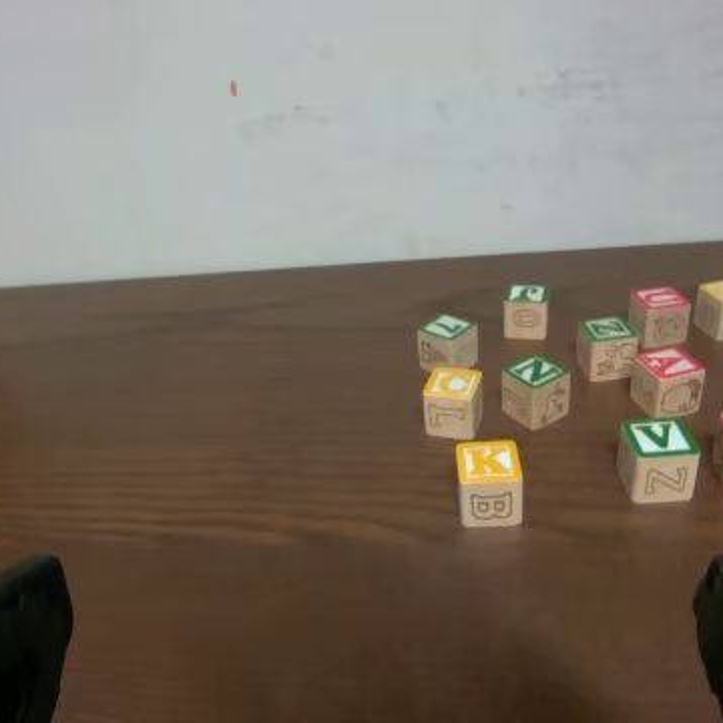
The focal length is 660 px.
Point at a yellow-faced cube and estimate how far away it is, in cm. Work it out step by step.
Pixel: (489, 470)
Edges: (488, 443), (493, 525)
Size in pixels = √((493 − 488)² + (525 − 443)²) = 82 px
Physical size ≈ 4.0 cm
Distance = focal length × physical size / size in pixels = 660 × 4.0 / 82 = 32.2 cm
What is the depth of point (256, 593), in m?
0.303
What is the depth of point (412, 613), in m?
0.285
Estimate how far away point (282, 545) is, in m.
0.328
